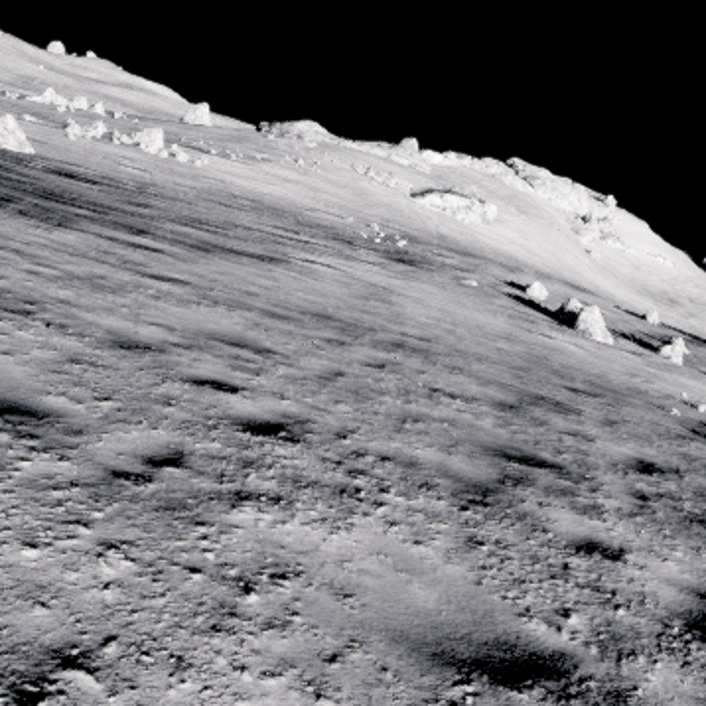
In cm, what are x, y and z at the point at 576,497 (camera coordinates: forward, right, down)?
(693, 244, 159)

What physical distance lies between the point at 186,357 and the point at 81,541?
3.88 metres

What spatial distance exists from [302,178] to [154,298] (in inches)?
1695

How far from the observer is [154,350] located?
7238 millimetres

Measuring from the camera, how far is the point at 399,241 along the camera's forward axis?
34.8m

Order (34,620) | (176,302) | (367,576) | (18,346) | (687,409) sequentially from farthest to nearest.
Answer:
1. (687,409)
2. (176,302)
3. (18,346)
4. (367,576)
5. (34,620)

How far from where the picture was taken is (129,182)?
25462 millimetres

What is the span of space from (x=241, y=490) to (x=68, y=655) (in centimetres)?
201

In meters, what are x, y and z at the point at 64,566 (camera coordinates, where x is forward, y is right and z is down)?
(3.35, -1.56, 1.15)

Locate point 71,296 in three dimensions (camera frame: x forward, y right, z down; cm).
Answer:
(824, -371, -74)

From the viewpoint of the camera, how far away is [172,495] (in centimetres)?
436

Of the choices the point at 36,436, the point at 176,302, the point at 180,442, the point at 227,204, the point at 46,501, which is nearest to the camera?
the point at 46,501

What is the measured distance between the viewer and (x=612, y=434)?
10.6 meters

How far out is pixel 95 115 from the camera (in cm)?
4982

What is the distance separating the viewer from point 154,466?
4.68 m

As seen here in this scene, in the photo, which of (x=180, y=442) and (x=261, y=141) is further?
(x=261, y=141)

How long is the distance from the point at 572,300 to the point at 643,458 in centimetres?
1799

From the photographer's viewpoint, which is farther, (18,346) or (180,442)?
(18,346)

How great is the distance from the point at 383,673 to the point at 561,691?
3.74 ft

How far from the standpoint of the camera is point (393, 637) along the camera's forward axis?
3.68 m

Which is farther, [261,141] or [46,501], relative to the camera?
[261,141]

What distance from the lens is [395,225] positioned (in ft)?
148

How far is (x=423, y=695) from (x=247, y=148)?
2183 inches
